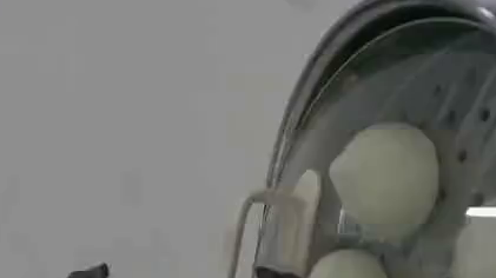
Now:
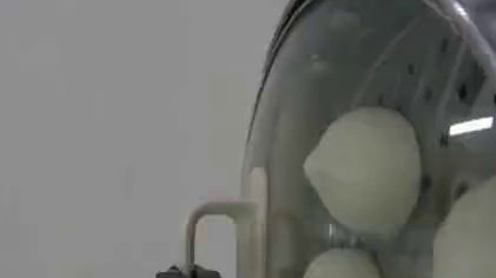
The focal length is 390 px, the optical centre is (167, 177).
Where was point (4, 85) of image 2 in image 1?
[30, 66]
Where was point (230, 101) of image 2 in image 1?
[246, 106]
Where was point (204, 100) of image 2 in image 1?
[222, 103]
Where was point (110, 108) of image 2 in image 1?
[131, 101]
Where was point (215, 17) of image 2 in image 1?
[240, 24]
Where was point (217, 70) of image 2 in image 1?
[237, 75]
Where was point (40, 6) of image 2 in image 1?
out of view
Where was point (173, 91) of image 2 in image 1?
[194, 90]
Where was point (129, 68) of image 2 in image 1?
[153, 64]
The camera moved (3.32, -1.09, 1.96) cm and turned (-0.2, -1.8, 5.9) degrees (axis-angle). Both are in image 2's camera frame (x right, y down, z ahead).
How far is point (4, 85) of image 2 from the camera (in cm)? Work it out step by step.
Same point in image 1: (30, 66)
Lens distortion: small
Corrected for the turn = (30, 66) rotated by (0.2, 1.8, -5.9) degrees = (33, 80)
Shift in x = 33 - 4 = 29 px
Pixels from centre = 33 - 167 = -134 px
Depth = (focal length * move right - pixels from centre * move ahead) / shift = (390 * 3.32 - (-134) * 1.96) / 29 = (1294.8 - (-262.64)) / 29 = 1557.44 / 29 = 53.7 cm
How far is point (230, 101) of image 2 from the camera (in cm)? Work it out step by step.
Same point in image 1: (246, 106)
Lens distortion: small
Corrected for the turn = (246, 106) rotated by (0.2, 1.8, -5.9) degrees = (251, 96)
Shift in x = 251 - 230 = 21 px
Pixels from centre = 251 - 167 = 84 px
Depth = (focal length * move right - pixels from centre * move ahead) / shift = (390 * 3.32 - 84 * 1.96) / 21 = (1294.8 - 164.64) / 21 = 1130.16 / 21 = 53.8 cm
